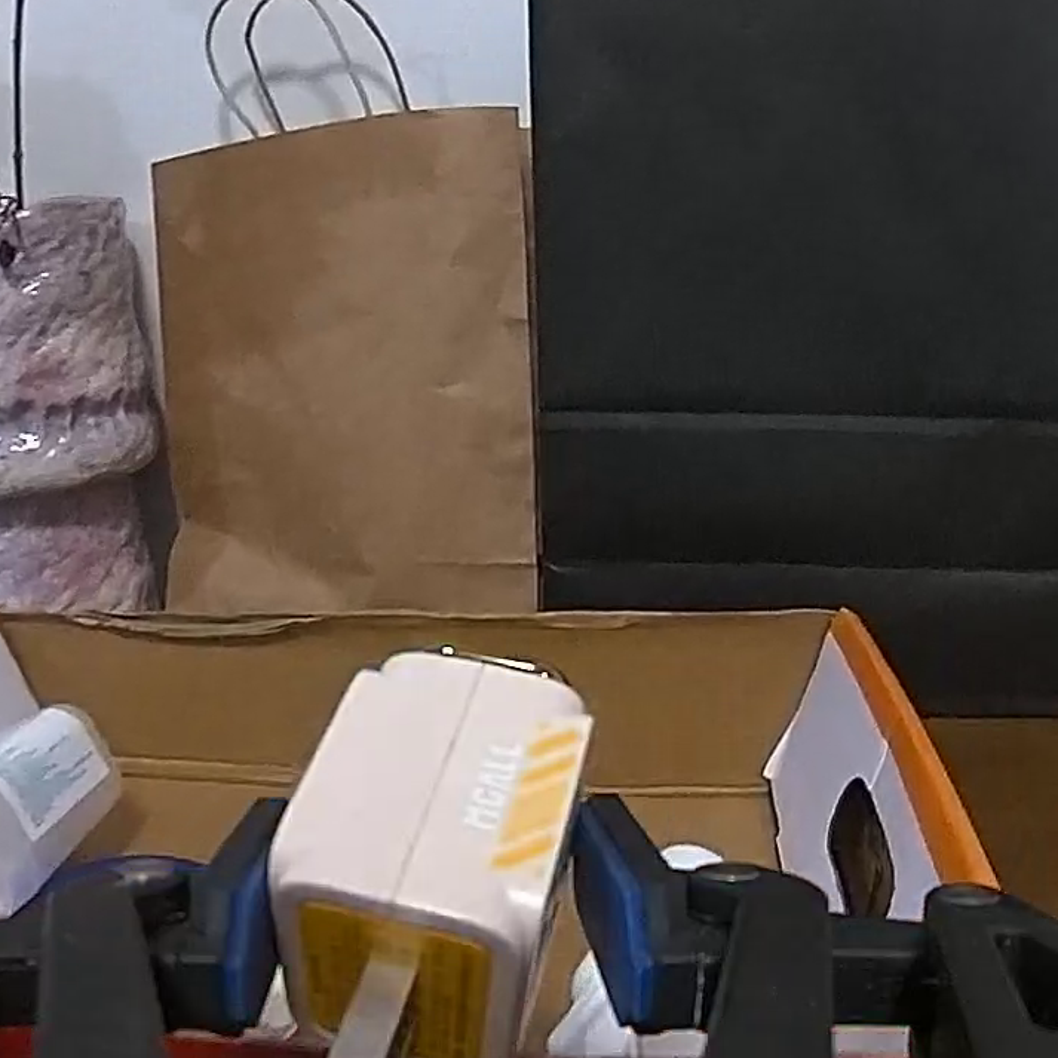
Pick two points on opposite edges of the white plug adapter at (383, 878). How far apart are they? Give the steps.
True size: about 3.1 cm
Edge pixels: (269, 851), (551, 918)
Size in pixels = sqrt((551 - 269)^2 + (918 - 851)^2) = 290 px
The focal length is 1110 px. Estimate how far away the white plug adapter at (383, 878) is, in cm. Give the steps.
Distance from the camera = focal length * true size / size in pixels = 1110 * 3.1 / 290 = 11.9 cm
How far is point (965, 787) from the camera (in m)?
0.378
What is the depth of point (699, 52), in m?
0.411
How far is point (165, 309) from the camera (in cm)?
57.7
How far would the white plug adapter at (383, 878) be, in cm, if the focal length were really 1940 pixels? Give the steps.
Distance from the camera = focal length * true size / size in pixels = 1940 * 3.1 / 290 = 20.7 cm
